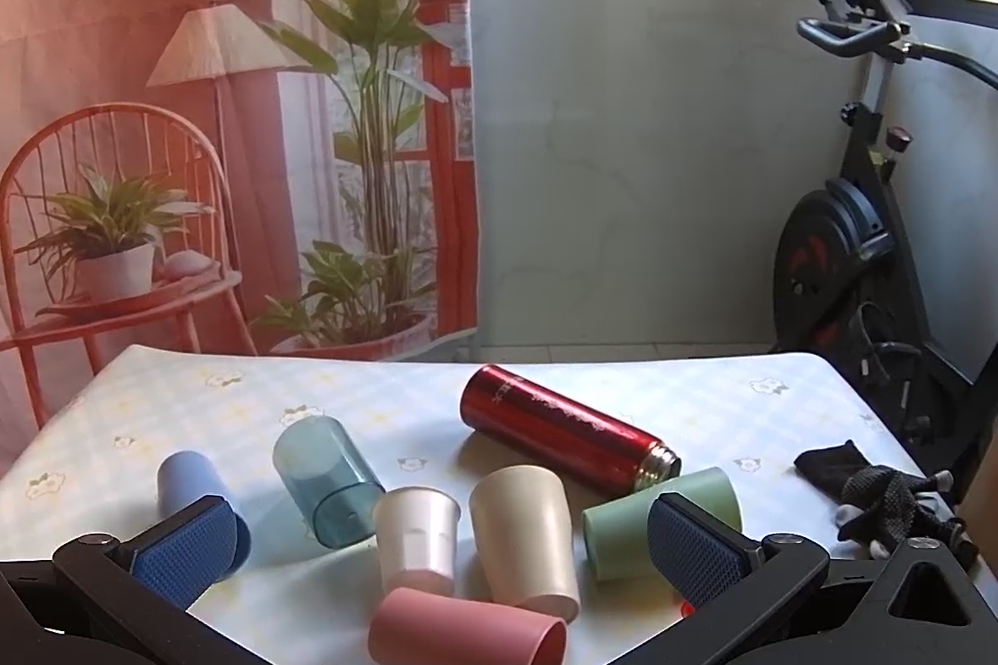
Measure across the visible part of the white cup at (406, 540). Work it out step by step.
Actual size ≈ 5.4 cm
Edges: (375, 539), (455, 542)
Size in pixels = √((455 - 375)² + (542 - 539)²) = 80 px
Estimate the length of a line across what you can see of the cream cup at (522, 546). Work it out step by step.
Actual size ≈ 6.3 cm
Edges: (477, 552), (572, 540)
Size in pixels = √((572 - 477)² + (552 - 540)²) = 96 px
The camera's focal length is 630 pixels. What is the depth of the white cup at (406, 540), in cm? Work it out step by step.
Depth = focal length · actual size / size in pixels = 630 · 5.4 / 80 = 42.5 cm
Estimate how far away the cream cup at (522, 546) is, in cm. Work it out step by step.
Depth = focal length · actual size / size in pixels = 630 · 6.3 / 96 = 41.3 cm
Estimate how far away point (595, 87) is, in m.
1.34
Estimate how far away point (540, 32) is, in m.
1.28
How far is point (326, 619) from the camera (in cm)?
39.9
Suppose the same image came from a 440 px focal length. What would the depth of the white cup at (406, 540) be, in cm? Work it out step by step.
Depth = focal length · actual size / size in pixels = 440 · 5.4 / 80 = 29.7 cm
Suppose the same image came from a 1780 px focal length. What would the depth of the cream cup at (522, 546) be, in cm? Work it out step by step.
Depth = focal length · actual size / size in pixels = 1780 · 6.3 / 96 = 116.8 cm
